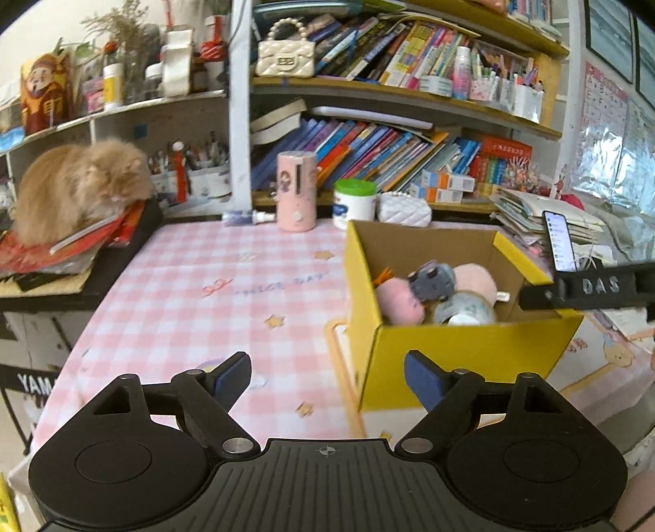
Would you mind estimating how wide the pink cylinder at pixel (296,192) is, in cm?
The pink cylinder at pixel (296,192): about 8.3 centimeters.

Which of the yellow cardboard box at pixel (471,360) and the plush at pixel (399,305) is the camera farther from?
The farther one is the plush.

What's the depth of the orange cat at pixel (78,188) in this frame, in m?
The camera is 0.452 meters from the orange cat at pixel (78,188).

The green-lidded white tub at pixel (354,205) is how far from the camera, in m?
Around 0.625 meters.

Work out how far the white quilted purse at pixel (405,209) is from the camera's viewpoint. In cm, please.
Roughly 67.8 centimeters.

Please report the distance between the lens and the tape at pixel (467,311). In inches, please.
Maybe 13.8 inches.

